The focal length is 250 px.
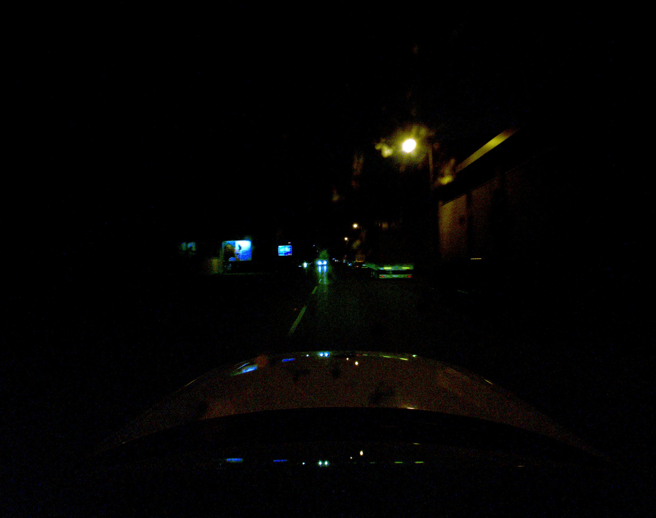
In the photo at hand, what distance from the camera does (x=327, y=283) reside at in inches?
605

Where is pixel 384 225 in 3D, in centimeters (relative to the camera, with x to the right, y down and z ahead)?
(941, -578, 4498)

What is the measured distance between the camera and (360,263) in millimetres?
35872

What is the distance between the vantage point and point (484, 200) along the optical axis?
50.7 feet

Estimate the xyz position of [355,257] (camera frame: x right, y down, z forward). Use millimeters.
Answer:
(3063, 36, 32621)

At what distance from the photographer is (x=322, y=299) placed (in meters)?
9.23

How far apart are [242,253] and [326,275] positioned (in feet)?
43.6

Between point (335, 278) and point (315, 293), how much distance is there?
9.23 meters

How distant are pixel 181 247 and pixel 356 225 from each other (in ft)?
138

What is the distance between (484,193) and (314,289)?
1221 centimetres

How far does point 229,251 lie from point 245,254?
6.90 feet

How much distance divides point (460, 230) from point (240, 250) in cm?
2515

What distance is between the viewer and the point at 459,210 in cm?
1852

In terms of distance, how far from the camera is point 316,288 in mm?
12938

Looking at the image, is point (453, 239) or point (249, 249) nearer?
point (453, 239)

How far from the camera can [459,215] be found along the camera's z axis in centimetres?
1855

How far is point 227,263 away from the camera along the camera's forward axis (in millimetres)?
34681

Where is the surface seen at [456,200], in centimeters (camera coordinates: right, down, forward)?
(956, -434, 1886)

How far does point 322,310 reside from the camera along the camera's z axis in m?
7.15
